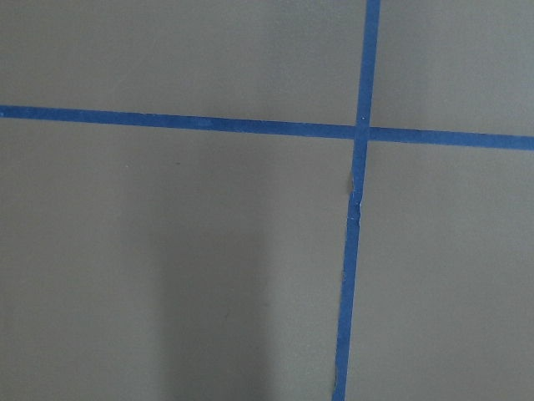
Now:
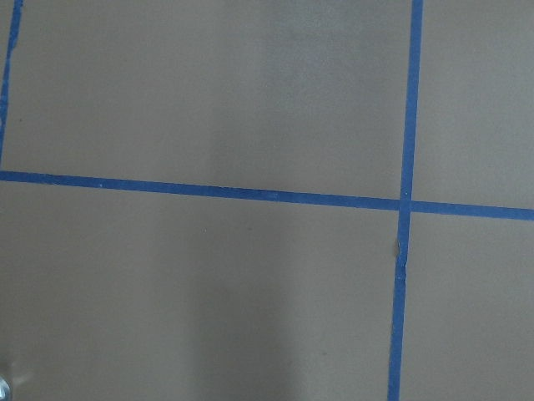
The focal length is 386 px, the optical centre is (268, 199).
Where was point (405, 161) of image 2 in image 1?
[363, 79]
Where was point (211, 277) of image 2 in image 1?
[135, 221]
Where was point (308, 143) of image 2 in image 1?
[246, 57]
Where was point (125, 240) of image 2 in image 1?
[34, 178]
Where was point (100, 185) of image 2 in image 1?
[0, 114]
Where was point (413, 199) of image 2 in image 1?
[371, 125]
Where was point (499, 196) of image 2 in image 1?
[474, 121]
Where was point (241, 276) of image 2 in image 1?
[170, 218]
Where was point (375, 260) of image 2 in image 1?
[324, 198]
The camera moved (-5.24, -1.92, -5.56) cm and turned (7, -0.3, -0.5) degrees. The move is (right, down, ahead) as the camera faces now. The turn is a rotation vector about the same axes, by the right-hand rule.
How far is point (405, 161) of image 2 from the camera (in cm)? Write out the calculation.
In image 1: (363, 79)
Lens distortion: small
Without the rotation = (363, 79) rotated by (-7, 0.3, 0.5) degrees = (363, 130)
Parallax in x = 363 − 405 = -42 px
Pixels from centre = 363 − 268 = 95 px
Depth = (focal length × move right − pixels from centre × move ahead) / parallax = (386 × (-5.24) − 95 × (-5.56)) / (-42) = (-2022.64 − (-528.2)) / (-42) = -1494.44 / (-42) = 35.6 cm
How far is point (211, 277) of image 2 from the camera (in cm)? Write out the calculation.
In image 1: (135, 221)
Lens distortion: small
Without the rotation = (135, 221) rotated by (-7, 0.3, 0.5) degrees = (135, 268)
Parallax in x = 135 − 211 = -76 px
Pixels from centre = 135 − 268 = -133 px
Depth = (focal length × move right − pixels from centre × move ahead) / parallax = (386 × (-5.24) − (-133) × (-5.56)) / (-76) = (-2022.64 − 739.48) / (-76) = -2762.12 / (-76) = 36.3 cm
